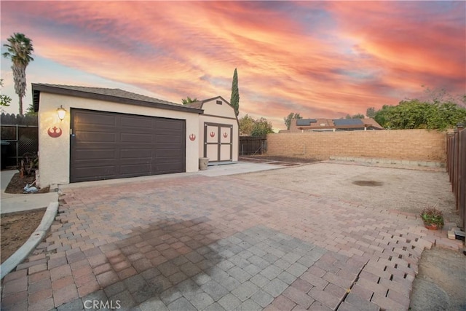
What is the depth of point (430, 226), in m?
3.553
